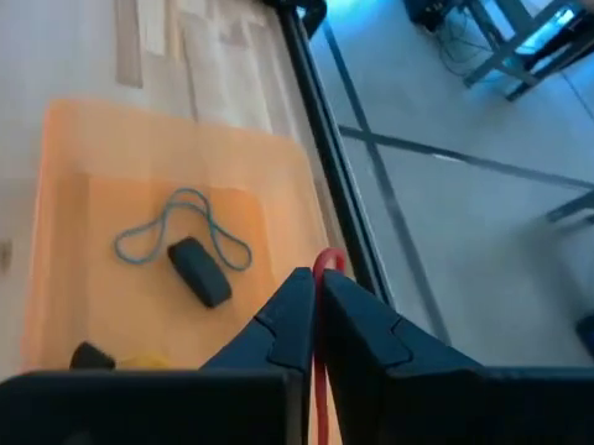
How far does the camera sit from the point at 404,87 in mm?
2586

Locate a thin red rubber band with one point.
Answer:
(322, 396)

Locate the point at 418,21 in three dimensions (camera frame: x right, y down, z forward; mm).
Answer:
(958, -1585, 3185)

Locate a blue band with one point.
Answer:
(154,235)

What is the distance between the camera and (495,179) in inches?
102.00

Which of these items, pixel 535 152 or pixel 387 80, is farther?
pixel 535 152

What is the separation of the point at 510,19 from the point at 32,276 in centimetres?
352.2

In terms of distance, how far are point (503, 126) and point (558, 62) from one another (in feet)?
2.529

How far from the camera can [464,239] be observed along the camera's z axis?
2094mm

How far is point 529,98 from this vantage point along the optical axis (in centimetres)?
366.1

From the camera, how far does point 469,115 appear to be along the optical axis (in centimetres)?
286.9

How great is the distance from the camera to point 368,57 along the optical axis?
99.75 inches

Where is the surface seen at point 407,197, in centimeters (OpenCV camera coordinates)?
(54.8, -12.6, 202.5)

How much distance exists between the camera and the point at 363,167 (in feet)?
6.415

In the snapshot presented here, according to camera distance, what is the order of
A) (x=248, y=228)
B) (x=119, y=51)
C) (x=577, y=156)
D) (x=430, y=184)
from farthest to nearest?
(x=577, y=156)
(x=430, y=184)
(x=119, y=51)
(x=248, y=228)

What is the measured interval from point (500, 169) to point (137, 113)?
2.850 meters

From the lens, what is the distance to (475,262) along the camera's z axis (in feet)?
6.717

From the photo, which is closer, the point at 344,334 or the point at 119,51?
the point at 344,334

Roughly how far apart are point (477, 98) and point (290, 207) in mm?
3195
